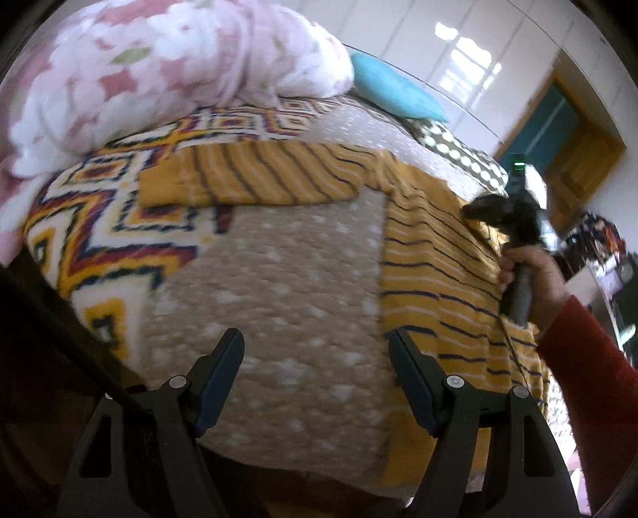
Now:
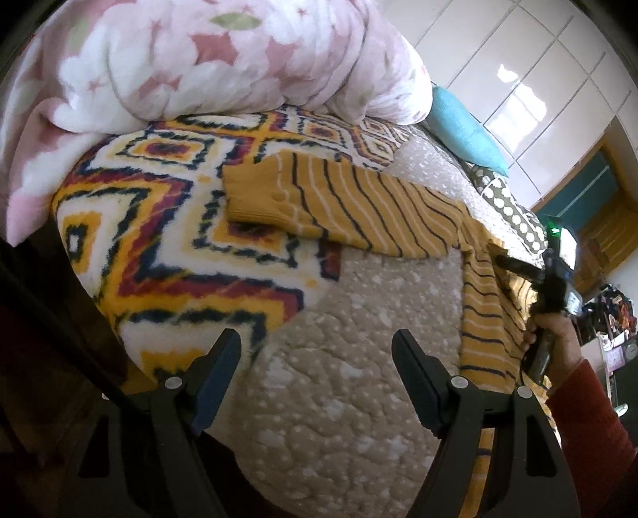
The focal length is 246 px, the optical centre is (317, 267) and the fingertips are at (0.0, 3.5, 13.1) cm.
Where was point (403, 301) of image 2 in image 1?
[299, 240]
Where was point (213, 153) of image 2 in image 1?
[134, 164]
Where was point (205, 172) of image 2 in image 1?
[127, 179]
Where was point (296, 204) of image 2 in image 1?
[195, 184]
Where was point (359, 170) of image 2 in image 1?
[260, 144]
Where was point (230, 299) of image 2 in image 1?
[138, 259]
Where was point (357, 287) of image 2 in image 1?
[243, 233]
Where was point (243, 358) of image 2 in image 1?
[143, 298]
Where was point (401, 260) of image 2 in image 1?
[301, 207]
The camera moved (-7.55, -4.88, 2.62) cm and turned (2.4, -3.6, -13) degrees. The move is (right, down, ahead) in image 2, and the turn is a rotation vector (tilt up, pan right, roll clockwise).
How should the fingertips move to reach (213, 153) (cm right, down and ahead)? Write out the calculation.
In image 1: (134, 164)
Lens distortion: too large to triangulate
Estimated depth ≈ 21.7 cm
Right of the camera ≈ -10.7 cm
Down from the camera ≈ -11.8 cm
Offset = (right, down, depth) - fingertips = (-10.7, -11.8, 21.7) - (0.0, 3.5, 13.1) = (-10.7, -15.3, 8.6) cm
If I closed now, would that point be between the fingertips? no
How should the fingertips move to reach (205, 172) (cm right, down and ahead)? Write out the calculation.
In image 1: (127, 179)
Lens distortion: too large to triangulate
Estimated depth ≈ 19.5 cm
Right of the camera ≈ -10.1 cm
Down from the camera ≈ -8.7 cm
Offset = (right, down, depth) - fingertips = (-10.1, -8.7, 19.5) - (0.0, 3.5, 13.1) = (-10.1, -12.2, 6.4) cm
If I closed now, would that point be between the fingertips? no
